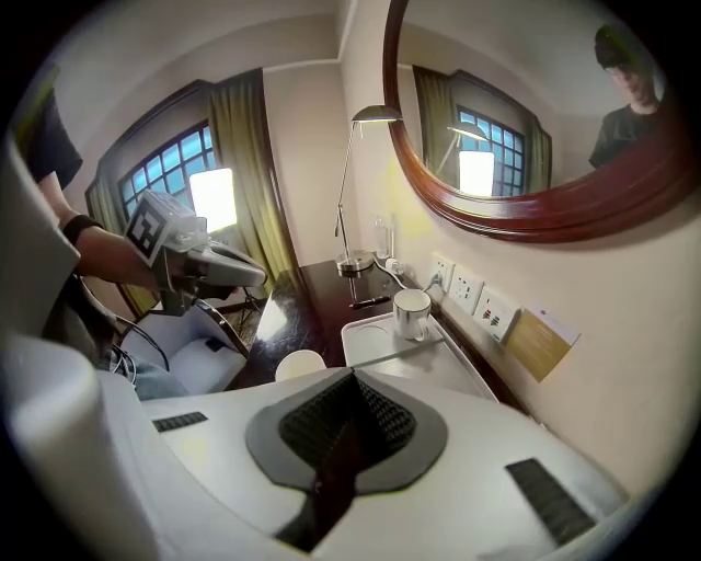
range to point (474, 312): 32 centimeters
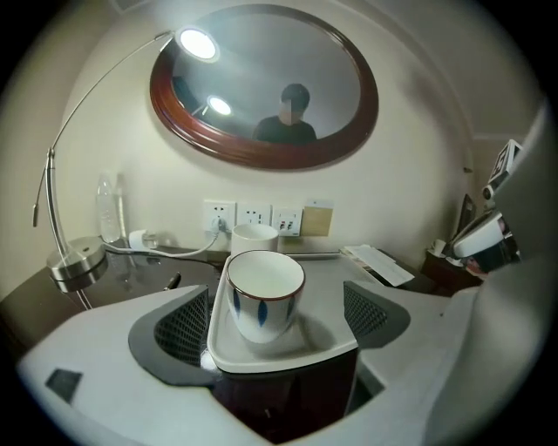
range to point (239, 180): 34 centimeters
